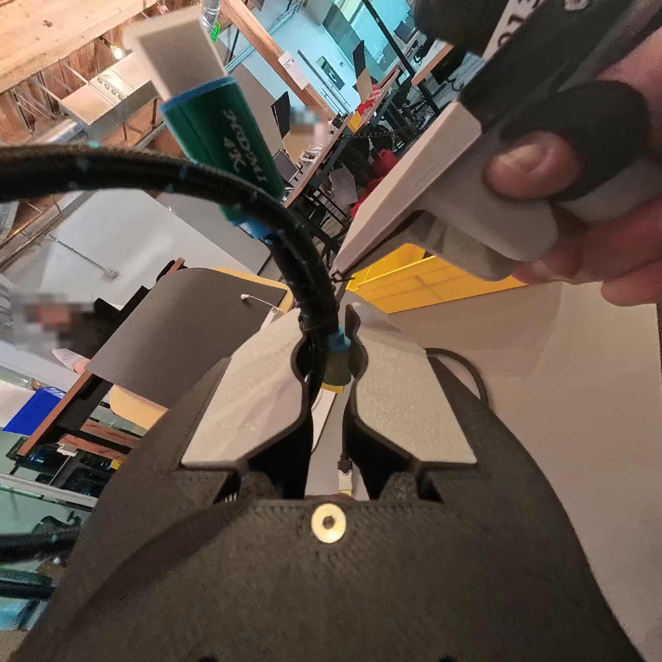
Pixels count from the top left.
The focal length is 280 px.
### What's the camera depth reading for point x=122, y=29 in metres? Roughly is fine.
3.2 meters

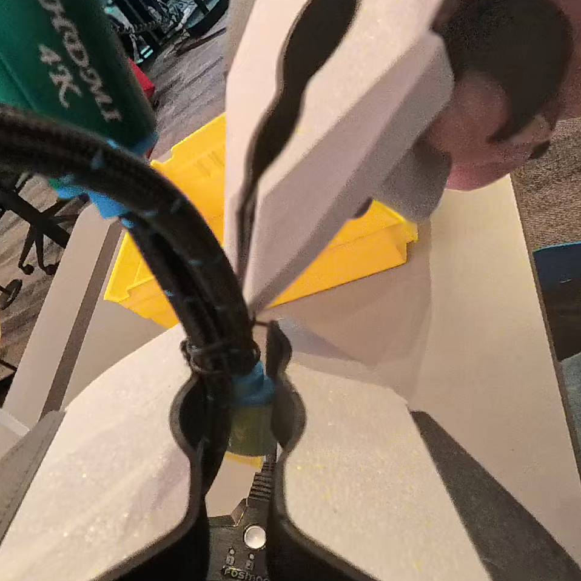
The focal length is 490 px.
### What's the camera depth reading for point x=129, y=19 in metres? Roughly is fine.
4.1 meters

